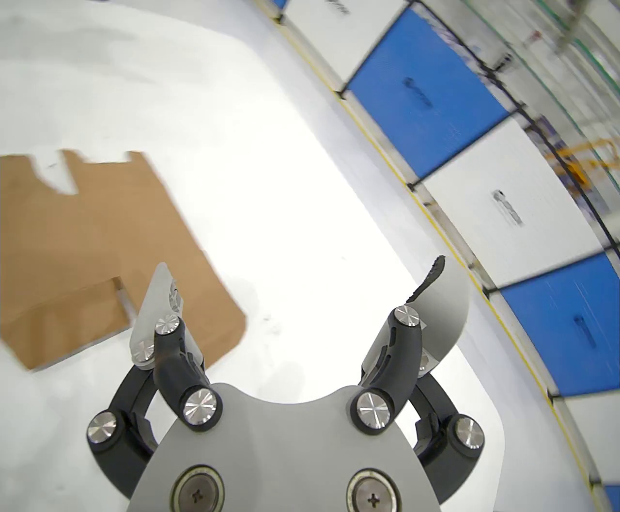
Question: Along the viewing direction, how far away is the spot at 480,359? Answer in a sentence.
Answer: Relative to the camera, the spot at 480,359 sits at a depth of 1751 millimeters.

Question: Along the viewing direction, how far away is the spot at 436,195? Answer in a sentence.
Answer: Relative to the camera, the spot at 436,195 sits at a depth of 2506 millimeters.

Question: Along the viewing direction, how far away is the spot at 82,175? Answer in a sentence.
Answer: Relative to the camera, the spot at 82,175 sits at a depth of 215 millimeters.

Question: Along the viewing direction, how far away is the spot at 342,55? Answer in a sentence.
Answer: Relative to the camera, the spot at 342,55 sits at a depth of 2584 millimeters.

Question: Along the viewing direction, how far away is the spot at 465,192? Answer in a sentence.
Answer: Relative to the camera, the spot at 465,192 sits at a depth of 2301 millimeters.

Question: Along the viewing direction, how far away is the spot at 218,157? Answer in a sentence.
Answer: Relative to the camera, the spot at 218,157 sits at a depth of 313 millimeters.

